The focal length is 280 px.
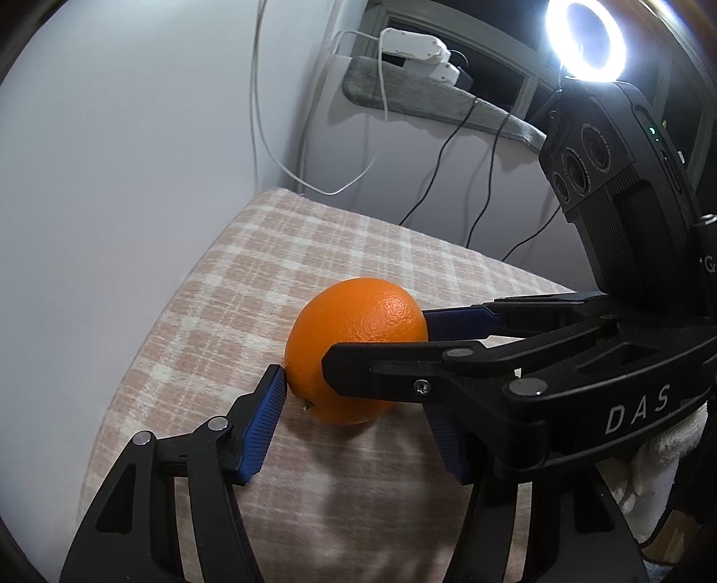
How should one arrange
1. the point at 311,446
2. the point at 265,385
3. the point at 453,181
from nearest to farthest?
the point at 265,385 → the point at 311,446 → the point at 453,181

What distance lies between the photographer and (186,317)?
153 millimetres

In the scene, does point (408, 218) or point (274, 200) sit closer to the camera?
point (274, 200)

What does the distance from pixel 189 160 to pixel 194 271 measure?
0.08 meters

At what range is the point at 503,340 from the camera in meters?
0.21

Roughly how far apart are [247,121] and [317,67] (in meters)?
0.23

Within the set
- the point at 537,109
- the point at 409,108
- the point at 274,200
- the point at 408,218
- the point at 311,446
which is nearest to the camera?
the point at 311,446

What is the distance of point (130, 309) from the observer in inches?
4.50

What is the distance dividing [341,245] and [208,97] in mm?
172

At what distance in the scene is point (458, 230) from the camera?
1.630 feet

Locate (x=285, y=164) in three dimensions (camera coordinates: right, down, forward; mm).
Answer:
(-101, -200, 368)

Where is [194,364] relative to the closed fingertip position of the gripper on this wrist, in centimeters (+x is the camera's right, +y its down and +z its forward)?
(-8.9, 0.2, 0.3)

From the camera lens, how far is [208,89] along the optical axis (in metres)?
0.12

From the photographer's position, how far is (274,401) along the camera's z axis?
0.10 meters

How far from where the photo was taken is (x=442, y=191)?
44.9 cm

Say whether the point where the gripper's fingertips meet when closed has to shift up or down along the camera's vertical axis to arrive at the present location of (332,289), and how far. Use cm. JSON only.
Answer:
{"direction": "up", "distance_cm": 3.8}

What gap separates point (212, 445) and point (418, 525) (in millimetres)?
110

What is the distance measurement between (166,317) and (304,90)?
361 mm

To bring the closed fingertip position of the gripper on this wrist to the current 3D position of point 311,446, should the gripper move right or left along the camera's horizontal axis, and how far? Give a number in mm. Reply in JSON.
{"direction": "left", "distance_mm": 20}

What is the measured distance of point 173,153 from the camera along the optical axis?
116 mm

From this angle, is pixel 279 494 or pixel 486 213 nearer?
pixel 279 494

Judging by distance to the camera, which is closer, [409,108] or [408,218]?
[409,108]

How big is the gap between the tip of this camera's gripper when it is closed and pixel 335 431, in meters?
0.04

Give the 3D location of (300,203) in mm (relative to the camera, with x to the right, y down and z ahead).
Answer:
(-57, -102, 282)

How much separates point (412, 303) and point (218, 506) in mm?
107

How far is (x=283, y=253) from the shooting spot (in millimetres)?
222

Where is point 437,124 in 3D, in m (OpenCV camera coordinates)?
(0.136, -0.280, 0.366)
